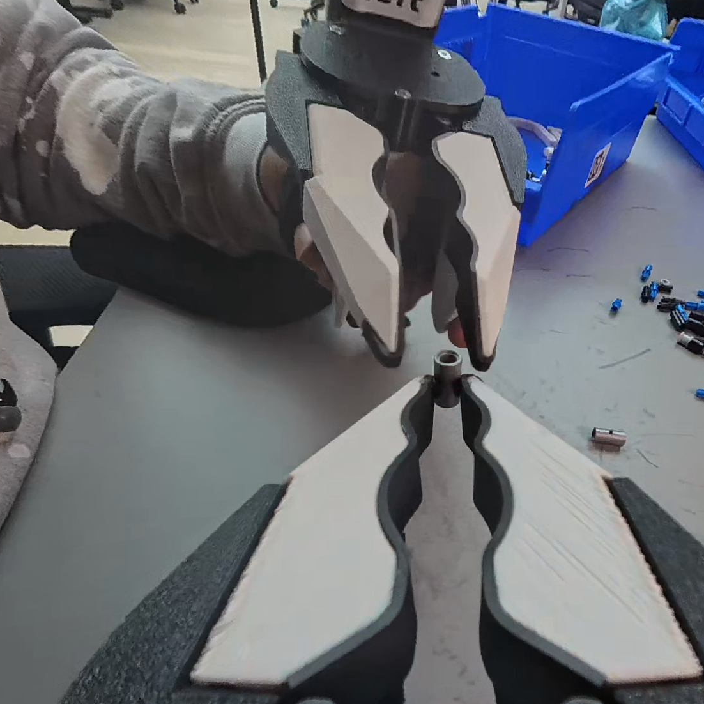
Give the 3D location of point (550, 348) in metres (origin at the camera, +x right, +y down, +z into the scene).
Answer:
(0.127, 0.000, 0.308)

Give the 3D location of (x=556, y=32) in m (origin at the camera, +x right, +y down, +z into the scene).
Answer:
(0.223, -0.326, 0.566)

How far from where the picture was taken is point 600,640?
57 mm

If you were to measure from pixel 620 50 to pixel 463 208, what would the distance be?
0.49 m

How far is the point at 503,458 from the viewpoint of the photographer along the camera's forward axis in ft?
0.32

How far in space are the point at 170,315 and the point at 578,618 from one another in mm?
312

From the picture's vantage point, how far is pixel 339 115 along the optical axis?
19.6cm

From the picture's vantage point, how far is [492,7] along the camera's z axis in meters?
0.60

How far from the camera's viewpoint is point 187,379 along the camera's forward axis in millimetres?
294

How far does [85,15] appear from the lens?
389.0cm

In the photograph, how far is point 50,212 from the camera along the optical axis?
39.6 cm

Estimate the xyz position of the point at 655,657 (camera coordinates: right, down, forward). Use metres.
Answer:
(0.038, 0.039, 0.054)

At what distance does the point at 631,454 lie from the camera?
0.779ft

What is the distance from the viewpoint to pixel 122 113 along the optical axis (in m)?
0.35
